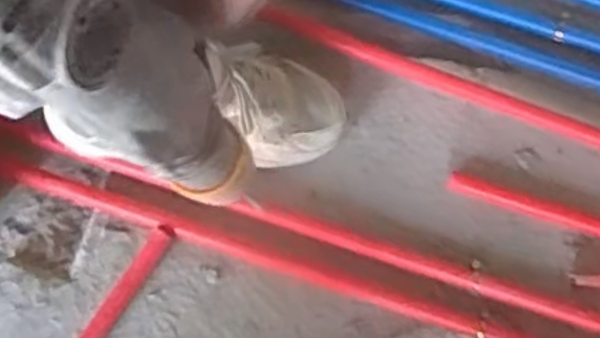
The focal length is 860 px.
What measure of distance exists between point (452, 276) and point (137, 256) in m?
0.321

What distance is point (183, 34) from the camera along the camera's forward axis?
434 millimetres

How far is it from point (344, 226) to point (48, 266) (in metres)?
0.309

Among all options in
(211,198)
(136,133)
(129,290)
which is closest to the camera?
(136,133)

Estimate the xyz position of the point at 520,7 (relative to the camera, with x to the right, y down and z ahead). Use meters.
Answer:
(0.247, -0.180, 0.961)

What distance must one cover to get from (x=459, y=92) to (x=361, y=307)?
264 mm

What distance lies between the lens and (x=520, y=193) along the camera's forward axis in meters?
0.906

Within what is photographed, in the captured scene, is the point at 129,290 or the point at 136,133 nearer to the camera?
the point at 136,133

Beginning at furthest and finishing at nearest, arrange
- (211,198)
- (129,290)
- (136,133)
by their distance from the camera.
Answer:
1. (129,290)
2. (211,198)
3. (136,133)

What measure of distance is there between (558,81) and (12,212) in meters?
0.609

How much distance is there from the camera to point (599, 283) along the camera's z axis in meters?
0.867

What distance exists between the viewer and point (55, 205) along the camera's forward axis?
92.1 centimetres

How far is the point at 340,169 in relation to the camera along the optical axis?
92.6cm

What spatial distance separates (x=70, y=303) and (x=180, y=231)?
0.433 feet

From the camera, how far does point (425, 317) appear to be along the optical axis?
85.1 centimetres

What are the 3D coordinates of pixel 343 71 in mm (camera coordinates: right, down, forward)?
(48, -108, 959)

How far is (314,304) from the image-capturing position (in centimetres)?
87.0

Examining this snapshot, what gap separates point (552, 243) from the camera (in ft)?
2.903

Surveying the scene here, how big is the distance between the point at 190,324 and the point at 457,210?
0.302 m

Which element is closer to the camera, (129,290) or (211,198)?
(211,198)

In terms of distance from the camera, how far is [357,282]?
2.816 feet

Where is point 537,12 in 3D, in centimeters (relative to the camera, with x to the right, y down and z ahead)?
(26.5, -17.5, 95.8)
